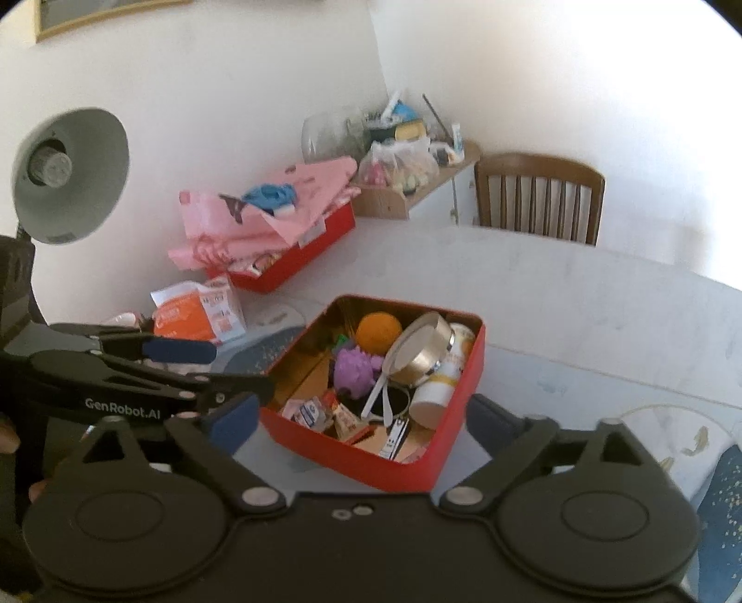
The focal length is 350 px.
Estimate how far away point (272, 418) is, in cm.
29.4
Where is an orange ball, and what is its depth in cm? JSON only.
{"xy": [380, 329], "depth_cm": 36.4}
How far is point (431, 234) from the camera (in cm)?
64.6
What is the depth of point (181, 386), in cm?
14.2
